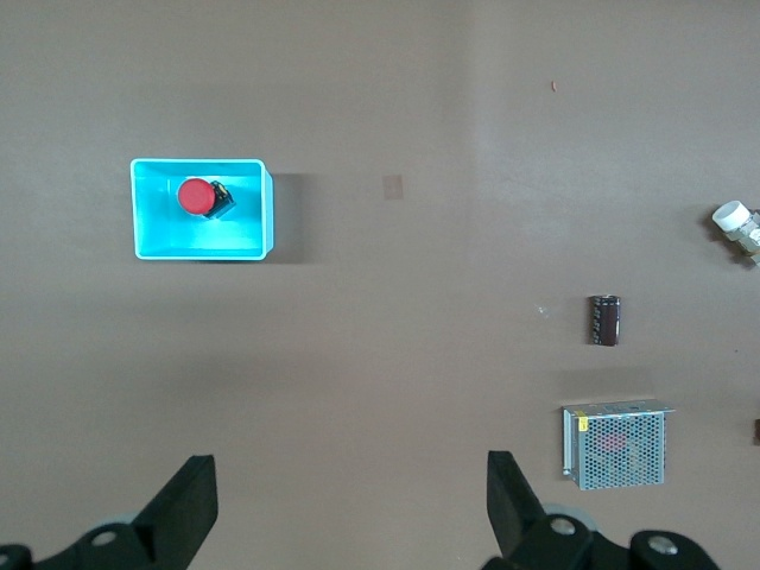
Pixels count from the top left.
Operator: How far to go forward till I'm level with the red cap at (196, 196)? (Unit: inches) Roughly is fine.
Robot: 14
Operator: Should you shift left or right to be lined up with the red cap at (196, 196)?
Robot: left
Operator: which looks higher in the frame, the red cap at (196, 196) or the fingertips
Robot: the red cap at (196, 196)
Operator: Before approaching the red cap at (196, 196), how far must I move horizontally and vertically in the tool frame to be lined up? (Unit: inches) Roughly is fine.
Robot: left: 8 / up: 5
